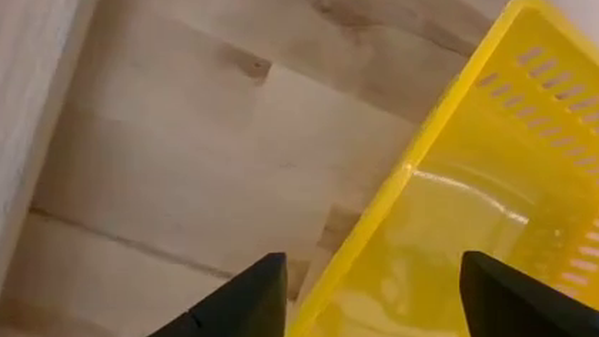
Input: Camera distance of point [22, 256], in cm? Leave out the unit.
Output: 18.0
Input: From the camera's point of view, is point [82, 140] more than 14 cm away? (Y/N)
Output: Y
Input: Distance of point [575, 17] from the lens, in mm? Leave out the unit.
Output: 205
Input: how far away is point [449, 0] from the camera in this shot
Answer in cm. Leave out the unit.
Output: 20.0
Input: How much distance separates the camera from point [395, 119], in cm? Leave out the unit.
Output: 19.6
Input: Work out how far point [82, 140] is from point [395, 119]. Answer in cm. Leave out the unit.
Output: 12.4
